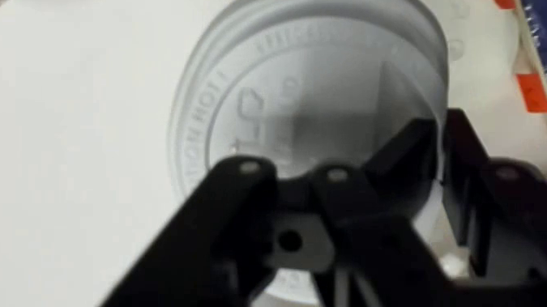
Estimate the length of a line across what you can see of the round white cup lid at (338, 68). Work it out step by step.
Real size ≈ 7.9 cm
Edge pixels: (176, 99), (445, 48)
Apparent size = √((445 - 176)² + (99 - 48)²) = 274 px
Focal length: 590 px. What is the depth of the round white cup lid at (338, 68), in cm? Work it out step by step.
Distance from the camera = focal length · real size / apparent size = 590 · 7.9 / 274 = 17.0 cm
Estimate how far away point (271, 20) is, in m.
0.16
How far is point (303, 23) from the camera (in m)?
0.16
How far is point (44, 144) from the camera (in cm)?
43.1
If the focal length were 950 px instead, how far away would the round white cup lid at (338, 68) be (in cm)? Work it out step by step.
Distance from the camera = focal length · real size / apparent size = 950 · 7.9 / 274 = 27.4 cm
